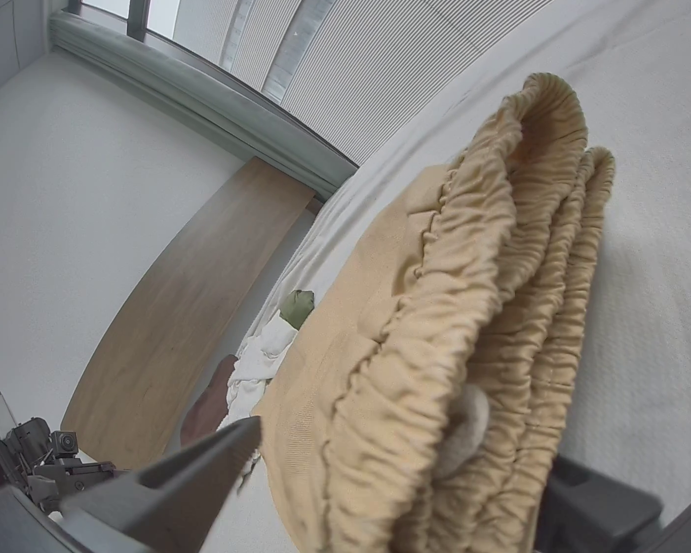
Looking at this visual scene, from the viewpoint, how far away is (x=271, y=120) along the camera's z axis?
3.448ft

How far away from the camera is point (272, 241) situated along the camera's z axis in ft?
3.709

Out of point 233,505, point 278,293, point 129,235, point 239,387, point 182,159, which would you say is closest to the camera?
point 233,505

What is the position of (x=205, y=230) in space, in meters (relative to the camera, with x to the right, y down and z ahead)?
(-0.594, -0.199, 1.014)

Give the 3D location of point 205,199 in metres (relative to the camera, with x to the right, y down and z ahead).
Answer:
(-0.661, -0.366, 1.109)

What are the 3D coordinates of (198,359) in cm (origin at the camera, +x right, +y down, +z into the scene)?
(-53.9, 29.4, 83.6)

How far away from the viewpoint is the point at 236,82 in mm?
1044

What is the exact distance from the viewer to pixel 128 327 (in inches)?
30.04

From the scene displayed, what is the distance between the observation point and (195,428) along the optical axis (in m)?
0.456

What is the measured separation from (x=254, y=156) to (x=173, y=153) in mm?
414

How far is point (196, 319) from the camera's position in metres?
0.882

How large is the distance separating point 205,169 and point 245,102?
37.7cm

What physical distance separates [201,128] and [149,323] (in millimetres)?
1001

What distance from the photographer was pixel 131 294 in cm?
80.4

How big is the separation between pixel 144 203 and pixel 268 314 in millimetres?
813

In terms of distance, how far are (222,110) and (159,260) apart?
2.410 ft

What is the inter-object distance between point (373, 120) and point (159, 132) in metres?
1.095

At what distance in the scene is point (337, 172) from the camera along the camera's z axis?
1.189 metres

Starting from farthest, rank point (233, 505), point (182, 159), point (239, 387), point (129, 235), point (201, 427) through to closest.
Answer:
point (182, 159)
point (129, 235)
point (201, 427)
point (239, 387)
point (233, 505)

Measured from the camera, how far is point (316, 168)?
1.196 meters

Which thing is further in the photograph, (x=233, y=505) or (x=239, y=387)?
(x=239, y=387)

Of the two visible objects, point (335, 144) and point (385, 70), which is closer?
point (385, 70)

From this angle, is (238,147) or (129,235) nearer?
(129,235)
